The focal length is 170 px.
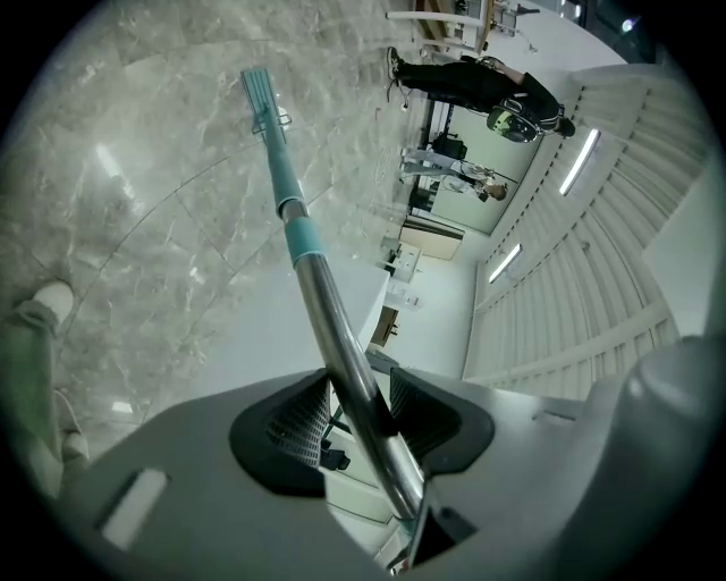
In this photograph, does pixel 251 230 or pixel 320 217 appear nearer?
pixel 251 230

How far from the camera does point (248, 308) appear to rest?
2.342ft

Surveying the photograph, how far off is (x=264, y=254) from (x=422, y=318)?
3.94 m

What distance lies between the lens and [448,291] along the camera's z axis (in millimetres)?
4459

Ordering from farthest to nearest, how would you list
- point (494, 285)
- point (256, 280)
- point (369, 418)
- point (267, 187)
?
point (494, 285) > point (256, 280) > point (267, 187) > point (369, 418)

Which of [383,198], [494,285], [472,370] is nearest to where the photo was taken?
[383,198]

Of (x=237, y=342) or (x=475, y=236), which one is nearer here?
(x=237, y=342)

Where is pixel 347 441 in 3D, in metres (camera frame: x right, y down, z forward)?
(-0.293, 3.005, 2.686)

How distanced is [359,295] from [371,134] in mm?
1375

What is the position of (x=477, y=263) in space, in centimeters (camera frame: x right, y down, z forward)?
(380.1, -84.2, 504.3)

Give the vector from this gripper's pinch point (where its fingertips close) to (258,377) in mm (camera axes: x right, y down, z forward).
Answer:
(-417, 293, 455)

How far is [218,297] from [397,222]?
3824mm

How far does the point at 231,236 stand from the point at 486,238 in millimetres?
5788

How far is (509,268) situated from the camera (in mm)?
3049

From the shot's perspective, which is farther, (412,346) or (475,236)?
(475,236)

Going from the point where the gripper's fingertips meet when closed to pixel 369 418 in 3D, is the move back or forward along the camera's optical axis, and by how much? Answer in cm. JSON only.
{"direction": "back", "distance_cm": 2.4}

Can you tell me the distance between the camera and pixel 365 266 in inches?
33.40

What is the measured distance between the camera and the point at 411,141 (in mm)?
2203

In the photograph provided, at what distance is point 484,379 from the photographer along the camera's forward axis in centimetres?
248.8

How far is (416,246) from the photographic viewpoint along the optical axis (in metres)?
4.99

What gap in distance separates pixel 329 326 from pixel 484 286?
5.41 m

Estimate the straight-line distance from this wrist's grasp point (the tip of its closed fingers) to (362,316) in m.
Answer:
0.60

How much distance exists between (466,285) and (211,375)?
5.49 meters

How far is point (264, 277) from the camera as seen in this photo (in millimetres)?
799

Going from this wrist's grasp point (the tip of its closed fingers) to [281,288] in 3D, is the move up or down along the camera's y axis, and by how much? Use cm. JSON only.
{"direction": "up", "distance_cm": 5.5}

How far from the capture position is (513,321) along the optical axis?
2615 mm

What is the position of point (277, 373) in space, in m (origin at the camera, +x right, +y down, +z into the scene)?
(-0.327, 0.326, 0.577)
